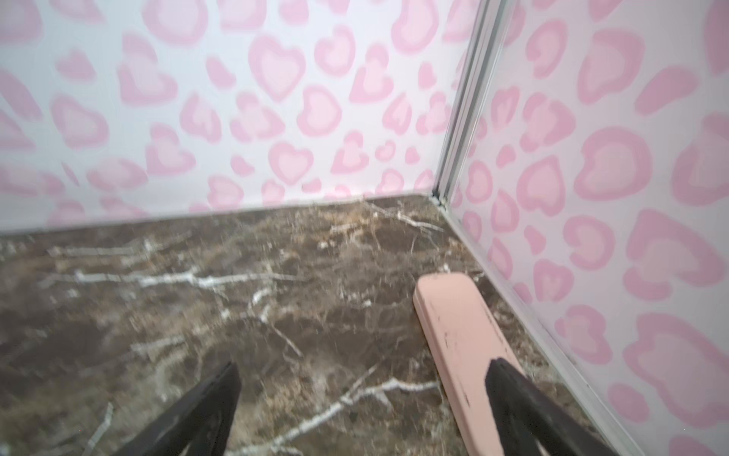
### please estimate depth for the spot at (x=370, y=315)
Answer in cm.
29.3 centimetres

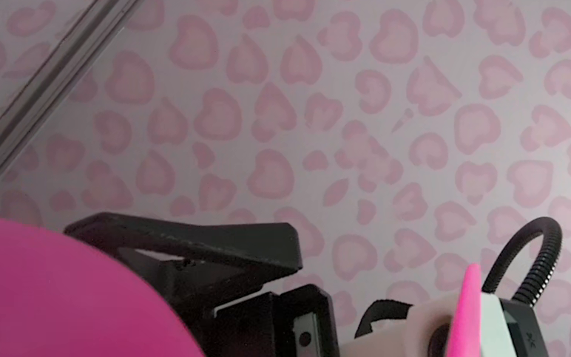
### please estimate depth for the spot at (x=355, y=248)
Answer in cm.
77.4 centimetres

